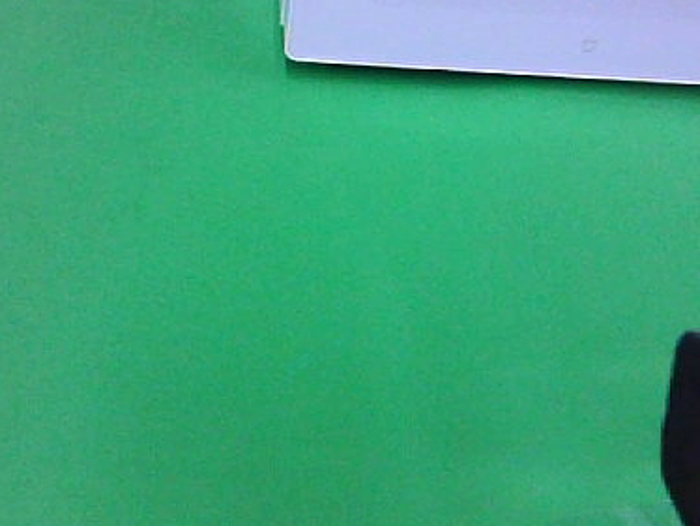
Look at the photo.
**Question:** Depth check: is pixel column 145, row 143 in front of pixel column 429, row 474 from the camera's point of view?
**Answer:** no

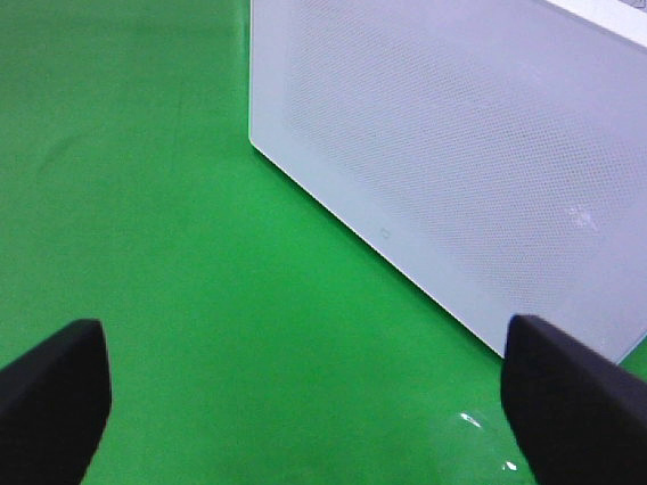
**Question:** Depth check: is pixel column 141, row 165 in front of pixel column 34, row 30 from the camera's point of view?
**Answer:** yes

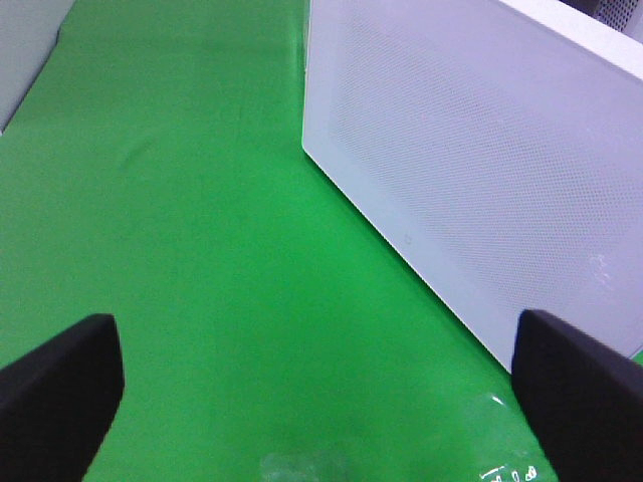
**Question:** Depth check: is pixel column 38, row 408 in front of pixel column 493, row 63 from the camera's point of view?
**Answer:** yes

